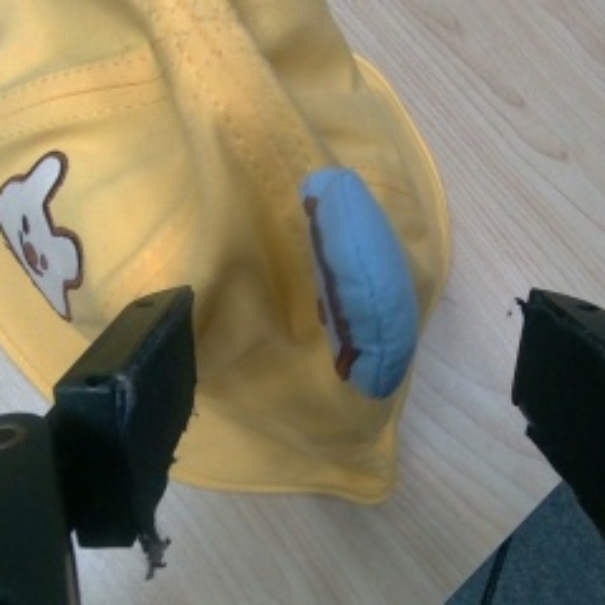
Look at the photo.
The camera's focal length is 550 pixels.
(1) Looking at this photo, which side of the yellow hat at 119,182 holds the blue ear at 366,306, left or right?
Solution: right
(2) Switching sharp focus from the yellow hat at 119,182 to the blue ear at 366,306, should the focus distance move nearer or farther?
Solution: nearer
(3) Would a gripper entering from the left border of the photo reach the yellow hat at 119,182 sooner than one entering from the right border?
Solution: yes
